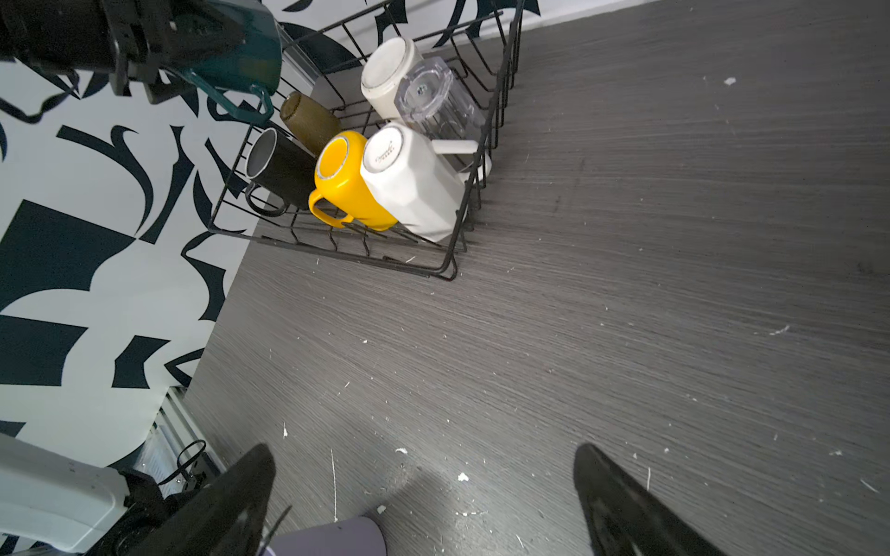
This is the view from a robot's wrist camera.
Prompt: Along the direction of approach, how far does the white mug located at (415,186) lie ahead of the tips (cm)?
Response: About 22.5 centimeters along the axis.

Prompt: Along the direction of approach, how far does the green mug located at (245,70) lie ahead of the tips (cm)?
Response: About 31.4 centimeters along the axis.

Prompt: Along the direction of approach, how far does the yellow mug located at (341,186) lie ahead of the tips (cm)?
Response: About 27.8 centimeters along the axis.

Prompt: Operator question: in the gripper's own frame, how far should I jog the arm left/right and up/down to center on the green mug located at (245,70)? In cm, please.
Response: It's 19.1 centimeters left and 12.5 centimeters up.

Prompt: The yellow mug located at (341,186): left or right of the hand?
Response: Left, judging by the image.

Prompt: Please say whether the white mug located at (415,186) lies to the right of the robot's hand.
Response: no

